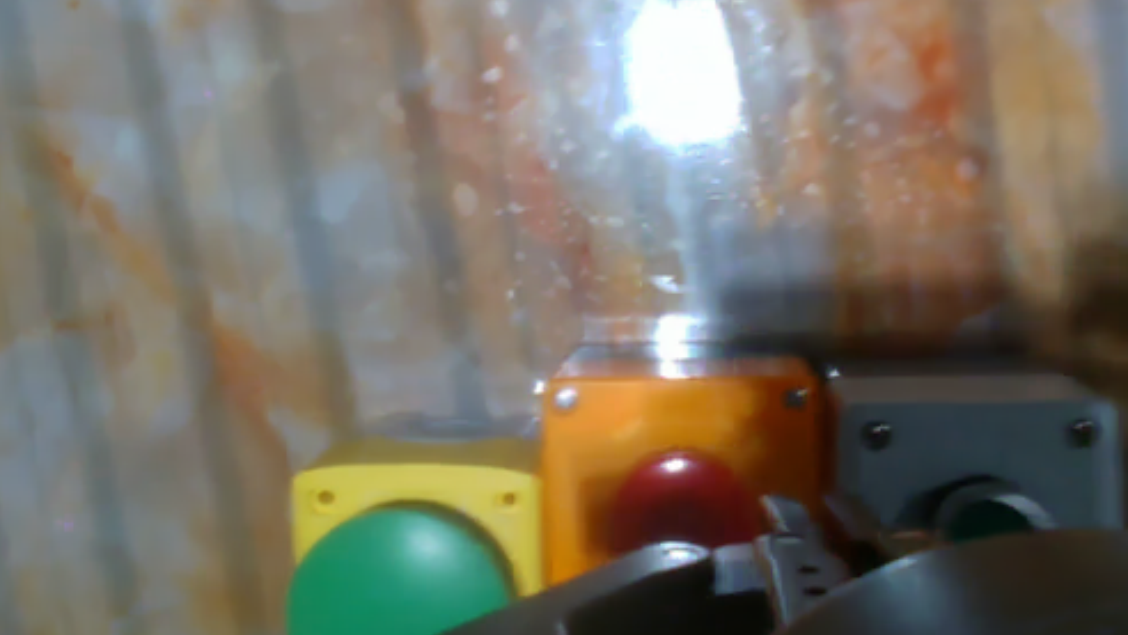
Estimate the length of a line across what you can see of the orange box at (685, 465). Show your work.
Real size ≈ 7.9 cm
Opposite edges: (542, 472), (824, 459)
Size in pixels = √((824 − 542)² + (472 − 459)²) = 282 px
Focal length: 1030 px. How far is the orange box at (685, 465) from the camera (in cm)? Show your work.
Depth = focal length × real size / size in pixels = 1030 × 7.9 / 282 = 28.9 cm
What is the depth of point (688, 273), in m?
0.349
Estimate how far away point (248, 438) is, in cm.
36.3
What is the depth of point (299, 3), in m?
0.348
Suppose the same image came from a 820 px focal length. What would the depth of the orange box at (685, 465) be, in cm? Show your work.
Depth = focal length × real size / size in pixels = 820 × 7.9 / 282 = 23.0 cm
